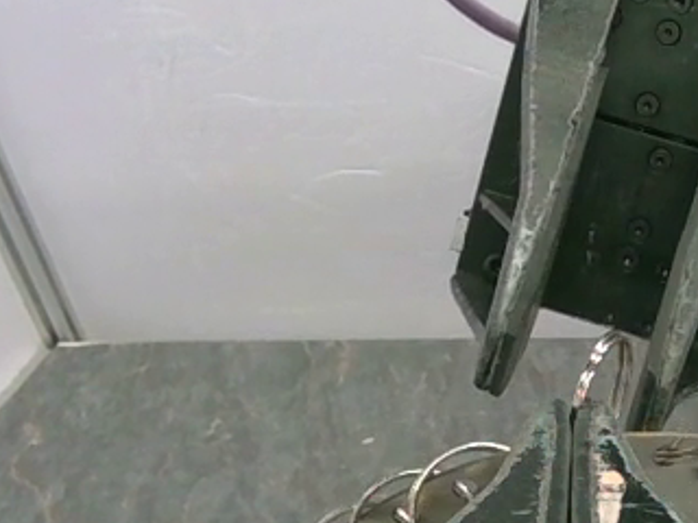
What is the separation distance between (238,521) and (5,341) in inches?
15.33

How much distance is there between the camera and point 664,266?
0.744ft

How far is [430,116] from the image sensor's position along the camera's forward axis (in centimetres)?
86.7

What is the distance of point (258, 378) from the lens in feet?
3.111

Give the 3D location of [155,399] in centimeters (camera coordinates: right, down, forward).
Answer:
(-17.5, 13.2, 95.5)

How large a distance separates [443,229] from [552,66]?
725 millimetres

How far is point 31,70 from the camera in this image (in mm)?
958

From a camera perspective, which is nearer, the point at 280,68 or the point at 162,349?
the point at 280,68

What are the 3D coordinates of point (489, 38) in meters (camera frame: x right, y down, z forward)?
(0.121, -0.192, 0.812)

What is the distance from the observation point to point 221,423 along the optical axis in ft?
2.944

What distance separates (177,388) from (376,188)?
270 mm

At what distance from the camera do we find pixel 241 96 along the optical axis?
2.989 feet

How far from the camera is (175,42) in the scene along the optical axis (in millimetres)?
902

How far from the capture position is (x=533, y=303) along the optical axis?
0.576 feet

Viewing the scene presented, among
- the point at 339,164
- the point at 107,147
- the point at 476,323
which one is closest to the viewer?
the point at 476,323

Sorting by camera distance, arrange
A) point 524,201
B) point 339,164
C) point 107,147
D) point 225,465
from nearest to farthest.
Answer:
point 524,201, point 225,465, point 339,164, point 107,147

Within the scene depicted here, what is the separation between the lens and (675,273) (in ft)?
0.565

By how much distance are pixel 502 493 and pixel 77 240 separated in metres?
0.989

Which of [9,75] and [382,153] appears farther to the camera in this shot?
[9,75]

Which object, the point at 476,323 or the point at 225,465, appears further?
the point at 225,465

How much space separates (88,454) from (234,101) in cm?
34.0

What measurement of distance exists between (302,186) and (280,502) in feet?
1.007

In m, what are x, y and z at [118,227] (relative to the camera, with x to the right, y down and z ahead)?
(-0.220, -0.032, 1.026)
